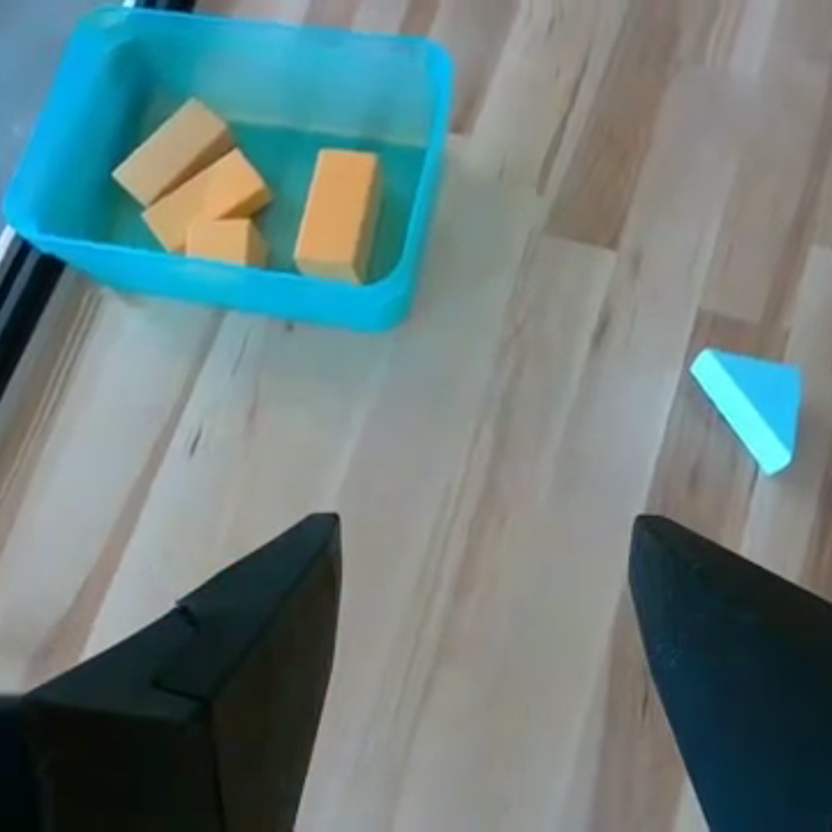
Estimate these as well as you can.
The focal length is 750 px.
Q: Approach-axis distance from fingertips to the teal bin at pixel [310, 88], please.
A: ~0.324 metres
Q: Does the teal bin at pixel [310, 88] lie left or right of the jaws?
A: left
